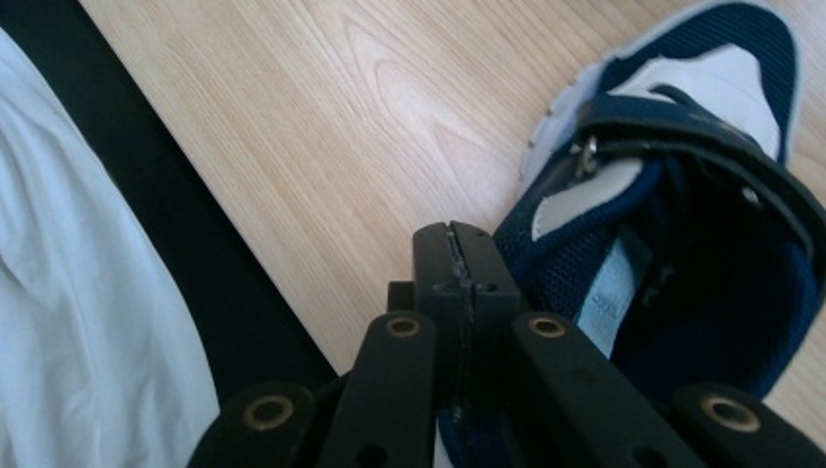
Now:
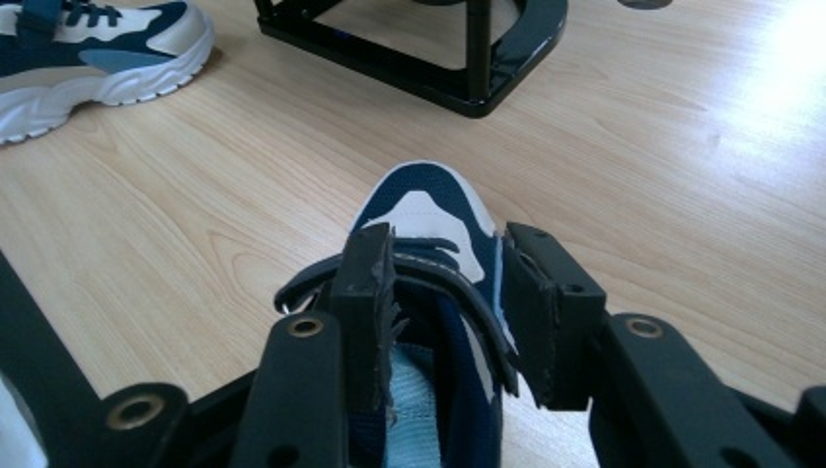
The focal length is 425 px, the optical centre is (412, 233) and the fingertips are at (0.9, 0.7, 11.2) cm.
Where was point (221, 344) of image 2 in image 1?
[362, 176]
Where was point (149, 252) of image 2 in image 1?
[262, 27]
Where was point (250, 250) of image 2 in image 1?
[397, 59]
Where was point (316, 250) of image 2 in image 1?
[486, 82]
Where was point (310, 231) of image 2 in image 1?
[480, 51]
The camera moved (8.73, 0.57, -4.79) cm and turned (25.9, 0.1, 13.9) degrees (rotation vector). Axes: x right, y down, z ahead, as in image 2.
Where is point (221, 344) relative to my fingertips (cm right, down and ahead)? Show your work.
In image 1: (362, 176)
Lens distortion: small
Without the rotation = (362, 176) rotated by (-25.9, -0.1, -13.9) degrees = (370, 386)
Disparity in x = 370 - 221 = 149 px
Pixels from centre = 370 - 412 = -42 px
Depth = (focal length · move right - pixels from centre · move ahead) / disparity = (425 · 8.73 - (-42) · (-4.79)) / 149 = (3710.25 - 201.18) / 149 = 3509.07 / 149 = 23.6 cm
Right of the camera = (x - centre x) · depth / focal length = (221 - 412) · 23.6 / 425 = -10.6 cm
Down from the camera = (y - centre y) · depth / focal length = (344 - 233) · 23.6 / 425 = 6.2 cm
Offset = (right, down, depth) - fingertips = (-10.6, 6.2, 23.6) - (0.9, 0.7, 11.2) = (-11.5, 5.5, 12.4) cm
Between the fingers? no
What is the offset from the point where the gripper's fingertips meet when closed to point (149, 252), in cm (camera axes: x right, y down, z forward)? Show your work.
In image 1: (262, 27)
Lens distortion: small
Without the rotation = (262, 27) rotated by (-25.9, -0.1, -13.9) degrees = (255, 269)
Disparity in x = 255 - 149 = 106 px
Pixels from centre = 255 - 412 = -157 px
Depth = (focal length · move right - pixels from centre · move ahead) / disparity = (425 · 8.73 - (-157) · (-4.79)) / 106 = (3710.25 - 752.03) / 106 = 2958.22 / 106 = 27.9 cm
Right of the camera = (x - centre x) · depth / focal length = (149 - 412) · 27.9 / 425 = -17.3 cm
Down from the camera = (y - centre y) · depth / focal length = (252 - 233) · 27.9 / 425 = 1.2 cm
Offset = (right, down, depth) - fingertips = (-17.3, 1.2, 27.9) - (0.9, 0.7, 11.2) = (-18.2, 0.5, 16.7) cm
Between the fingers? no
